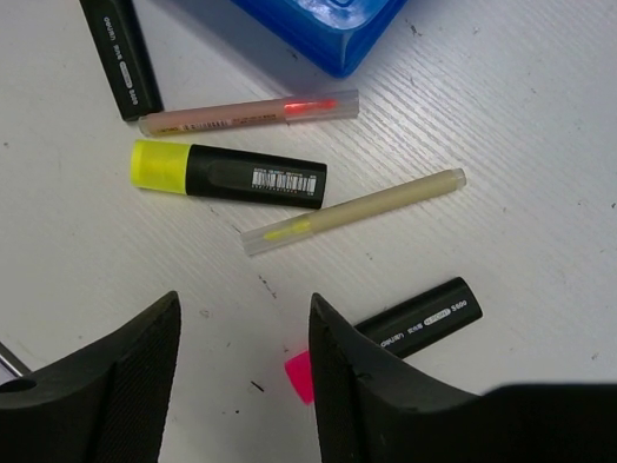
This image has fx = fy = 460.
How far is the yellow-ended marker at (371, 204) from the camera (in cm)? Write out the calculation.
Actual size ≈ 12.1 cm
Endpoints: (243, 245), (464, 176)
Size in pixels = √((464 − 243)² + (245 − 176)²) = 232 px
Depth = focal length × actual size ÷ size in pixels = 460 × 12.1 ÷ 232 = 24.0 cm
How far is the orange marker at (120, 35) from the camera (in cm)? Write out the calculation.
Actual size ≈ 2.5 cm
Endpoints: (96, 43), (140, 29)
Size in pixels = √((140 − 96)² + (43 − 29)²) = 46 px
Depth = focal length × actual size ÷ size in pixels = 460 × 2.5 ÷ 46 = 25.0 cm
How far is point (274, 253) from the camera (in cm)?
25.6
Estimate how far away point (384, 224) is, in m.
0.245
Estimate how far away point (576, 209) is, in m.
0.229
